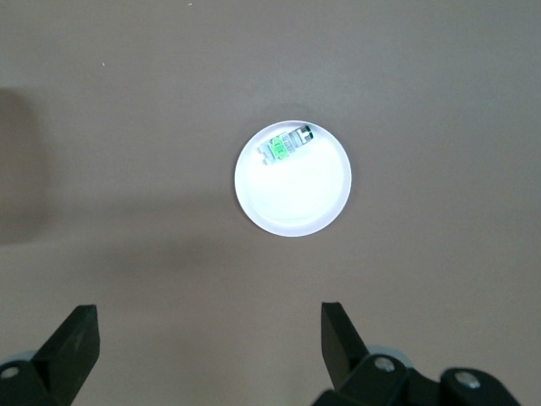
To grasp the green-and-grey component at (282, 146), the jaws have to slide right.
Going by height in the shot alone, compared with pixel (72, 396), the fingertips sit higher.
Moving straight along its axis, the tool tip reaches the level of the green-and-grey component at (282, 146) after 17 in.
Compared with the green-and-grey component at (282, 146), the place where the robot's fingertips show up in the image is lower.
